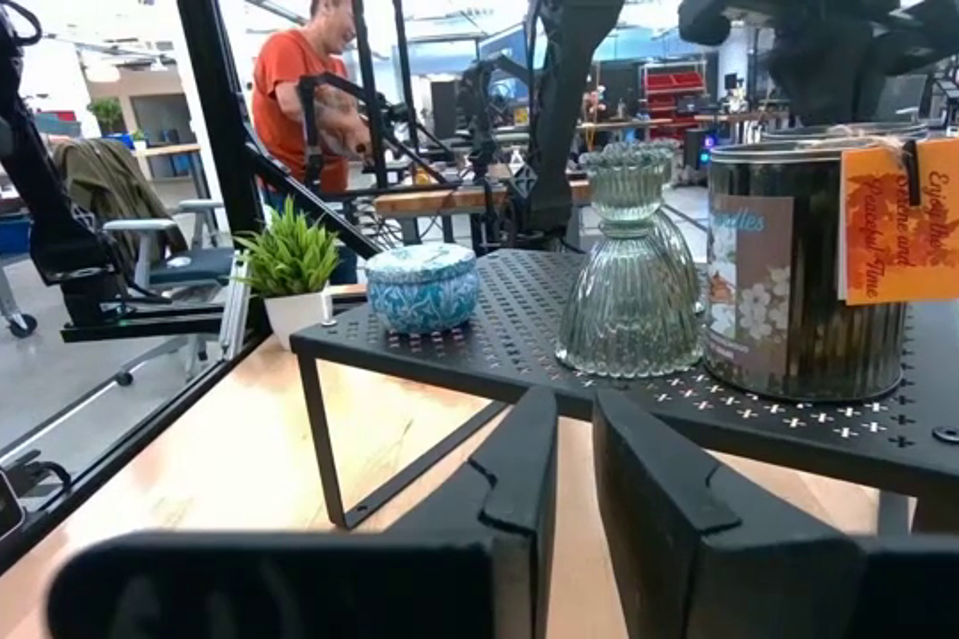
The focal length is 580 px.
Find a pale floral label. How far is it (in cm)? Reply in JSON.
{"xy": [750, 220], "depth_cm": 20.1}
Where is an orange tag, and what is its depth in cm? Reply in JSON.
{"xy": [904, 242], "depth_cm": 18.2}
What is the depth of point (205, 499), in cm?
41.4
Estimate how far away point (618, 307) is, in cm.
23.7
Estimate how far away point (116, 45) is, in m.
3.531
